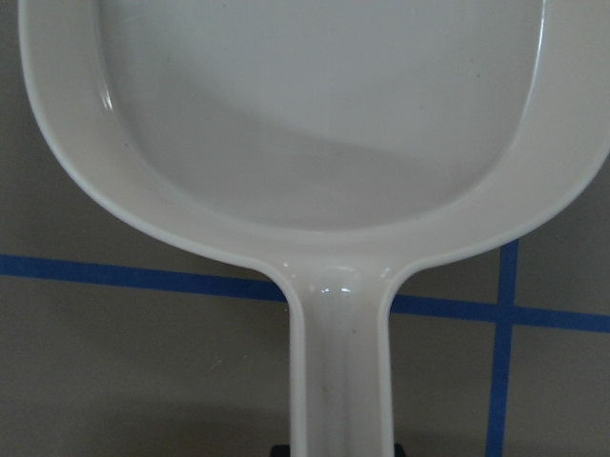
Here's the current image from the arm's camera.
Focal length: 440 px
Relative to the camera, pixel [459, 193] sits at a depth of 0.195 m.
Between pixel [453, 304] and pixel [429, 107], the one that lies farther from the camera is pixel [453, 304].
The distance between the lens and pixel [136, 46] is 0.192 m.
